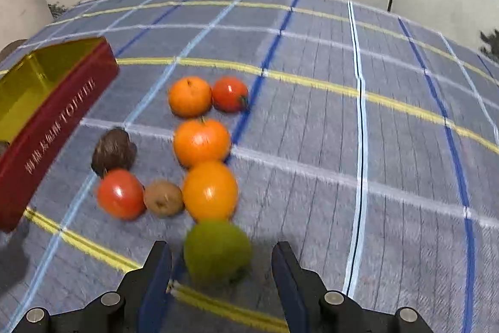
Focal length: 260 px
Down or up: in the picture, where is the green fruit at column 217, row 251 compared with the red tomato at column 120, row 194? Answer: Down
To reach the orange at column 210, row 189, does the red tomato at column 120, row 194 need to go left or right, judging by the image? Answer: Right
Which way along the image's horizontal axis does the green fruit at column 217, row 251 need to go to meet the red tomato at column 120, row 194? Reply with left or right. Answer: Left
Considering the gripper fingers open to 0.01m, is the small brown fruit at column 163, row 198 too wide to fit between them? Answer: Yes
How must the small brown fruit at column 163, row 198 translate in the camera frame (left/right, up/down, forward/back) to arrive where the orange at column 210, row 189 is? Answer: Right by 0.030m; up by 0.005m; back by 0.009m
